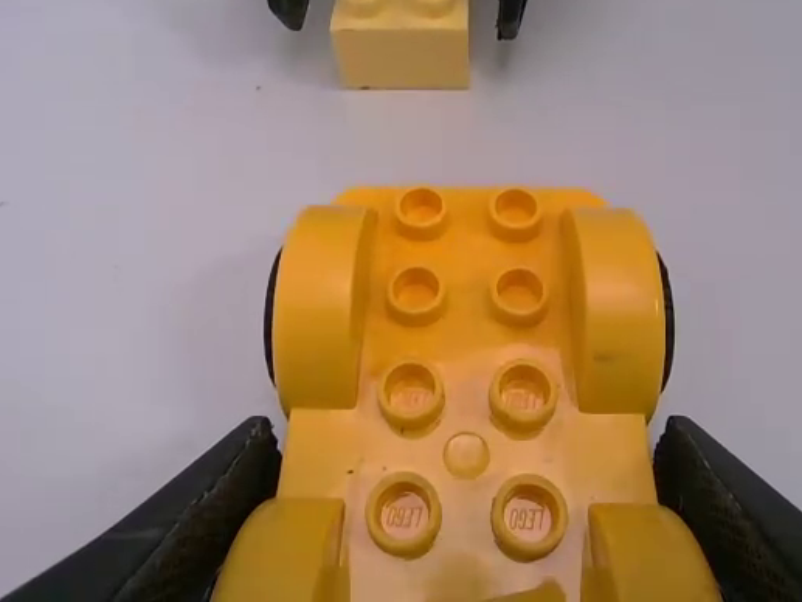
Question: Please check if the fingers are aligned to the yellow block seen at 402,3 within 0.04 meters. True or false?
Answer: False

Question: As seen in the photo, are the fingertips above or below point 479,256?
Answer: Below

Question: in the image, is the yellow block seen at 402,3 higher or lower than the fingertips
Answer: Higher

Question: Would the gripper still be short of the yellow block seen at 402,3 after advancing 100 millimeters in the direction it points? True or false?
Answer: False

